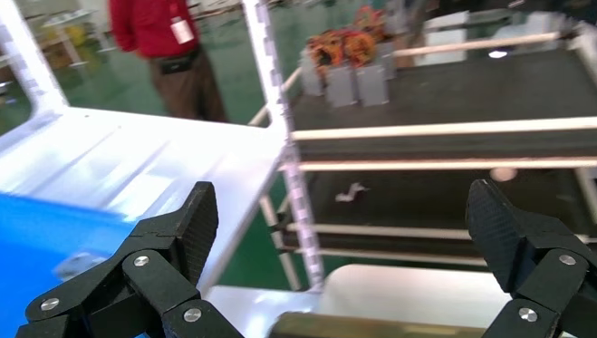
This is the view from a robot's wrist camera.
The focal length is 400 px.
Estimate how far from the lens the surface at (182, 74) is. Use feet. Format: JSON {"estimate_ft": 8.3}
Hey, which is nearer the camera, the surface at (380, 181) or the surface at (369, 111)? Format: JSON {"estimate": "surface at (369, 111)"}
For the log: distance between the surface at (380, 181) and the surface at (446, 226)? Use feet. Format: JSON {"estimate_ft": 1.3}
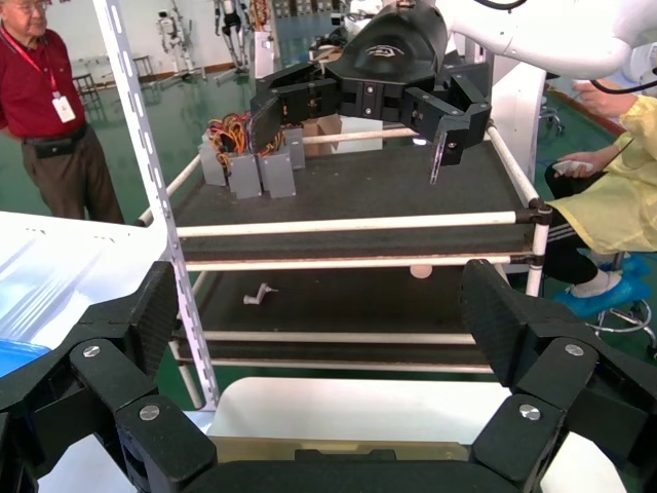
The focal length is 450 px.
Estimate how far from the lens the surface at (84, 209) is. Use feet. Format: JSON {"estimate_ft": 8.5}
Hey, which is nearer the camera, the surface at (68, 74) or the surface at (30, 258)? Format: JSON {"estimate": "surface at (30, 258)"}
For the log: distance between the surface at (275, 332) and the surface at (371, 234)? Use feet. Format: JSON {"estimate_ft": 1.7}
